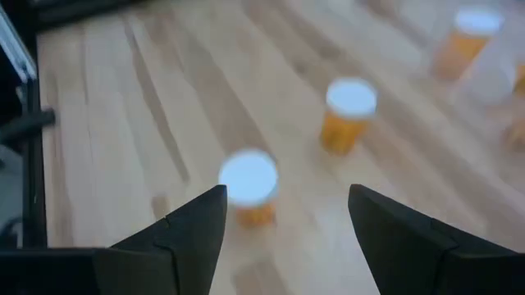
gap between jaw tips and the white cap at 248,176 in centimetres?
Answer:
About 9 cm.
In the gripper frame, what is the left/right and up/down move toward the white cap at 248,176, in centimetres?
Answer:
2 cm to the left and 3 cm down.
